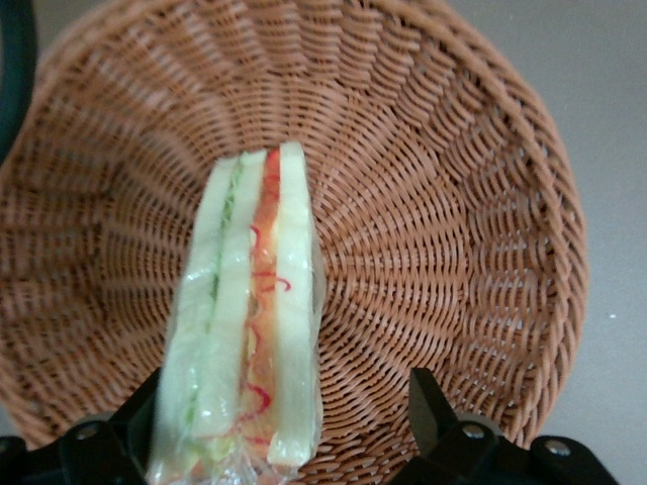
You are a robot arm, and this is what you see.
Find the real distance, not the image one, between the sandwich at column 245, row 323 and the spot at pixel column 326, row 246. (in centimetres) Estimated: 9.0 centimeters.
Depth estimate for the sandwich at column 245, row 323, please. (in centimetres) I'd say 13.7 centimeters.
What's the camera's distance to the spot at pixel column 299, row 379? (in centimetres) Close to 13.3 centimeters.
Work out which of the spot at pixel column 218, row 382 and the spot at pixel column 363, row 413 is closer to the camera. Looks like the spot at pixel column 218, row 382.
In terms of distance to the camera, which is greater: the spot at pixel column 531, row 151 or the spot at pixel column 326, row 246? I think the spot at pixel column 326, row 246.
